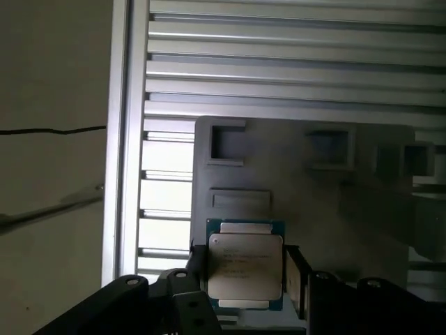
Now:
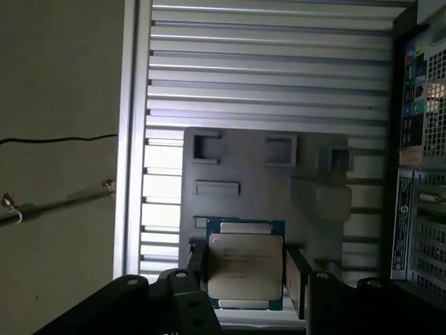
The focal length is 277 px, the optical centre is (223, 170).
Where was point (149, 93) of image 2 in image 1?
[148, 72]
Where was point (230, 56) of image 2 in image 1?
[257, 22]
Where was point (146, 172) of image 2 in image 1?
[145, 177]
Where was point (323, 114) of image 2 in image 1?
[381, 100]
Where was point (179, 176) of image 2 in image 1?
[189, 182]
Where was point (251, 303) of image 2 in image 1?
moved
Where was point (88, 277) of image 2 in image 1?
[81, 287]
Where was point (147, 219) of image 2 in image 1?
[146, 239]
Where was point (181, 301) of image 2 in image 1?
on the gripper
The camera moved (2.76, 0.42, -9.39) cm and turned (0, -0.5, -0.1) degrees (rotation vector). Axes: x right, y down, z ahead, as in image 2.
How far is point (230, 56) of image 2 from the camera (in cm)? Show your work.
Match in image 1: (257, 22)
Lens distortion: small
With the camera's turn undone = (257, 22) rotated by (0, 0.5, 0.1) degrees = (260, 22)
Parallax in y = 22 - 56 = -34 px
Pixels from centre = 22 - 170 = -148 px
Depth = (focal length * move down - pixels from centre * move ahead) / parallax = (277 * 0.42 - (-148) * (-9.39)) / (-34) = (116.34 - 1389.72) / (-34) = -1273.38 / (-34) = 37.5 cm
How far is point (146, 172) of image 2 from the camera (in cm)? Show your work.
Match in image 1: (145, 177)
Lens distortion: small
With the camera's turn undone = (145, 177) rotated by (0, 0.5, 0.1) degrees = (148, 177)
Parallax in y = 177 - 172 = 5 px, too small to triangulate
Depth ~ 37.6 cm
